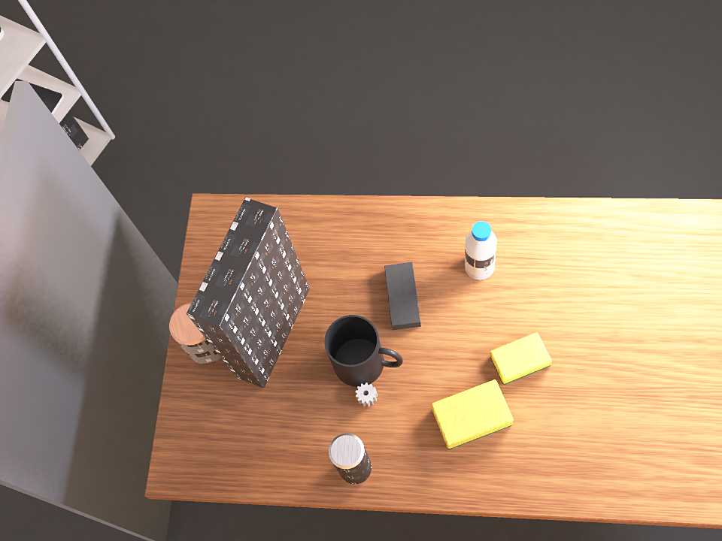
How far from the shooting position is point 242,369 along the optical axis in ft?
4.701

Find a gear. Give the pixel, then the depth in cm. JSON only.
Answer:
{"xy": [362, 394], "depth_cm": 146.4}

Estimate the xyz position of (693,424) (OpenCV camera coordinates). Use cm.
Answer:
(52.5, 24.4, 141.4)

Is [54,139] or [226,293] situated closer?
[226,293]

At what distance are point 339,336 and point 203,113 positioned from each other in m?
1.274

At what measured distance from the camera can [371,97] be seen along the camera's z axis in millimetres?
2517

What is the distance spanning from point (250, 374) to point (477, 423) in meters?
0.373

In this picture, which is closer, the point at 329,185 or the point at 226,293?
the point at 226,293

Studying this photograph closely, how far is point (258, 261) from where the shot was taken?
4.219 feet

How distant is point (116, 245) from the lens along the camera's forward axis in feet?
5.741

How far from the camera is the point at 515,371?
145.1 cm

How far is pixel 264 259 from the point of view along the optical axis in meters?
1.306

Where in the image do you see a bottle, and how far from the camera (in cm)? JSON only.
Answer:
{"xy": [480, 251], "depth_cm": 144.9}

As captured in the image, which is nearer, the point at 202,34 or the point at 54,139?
the point at 54,139

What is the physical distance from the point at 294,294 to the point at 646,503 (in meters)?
0.645

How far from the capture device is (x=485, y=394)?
56.37 inches

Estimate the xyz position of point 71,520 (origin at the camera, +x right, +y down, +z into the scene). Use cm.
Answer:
(-68.5, 59.3, 212.4)

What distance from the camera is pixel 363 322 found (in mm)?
1438

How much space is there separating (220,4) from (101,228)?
1.256m
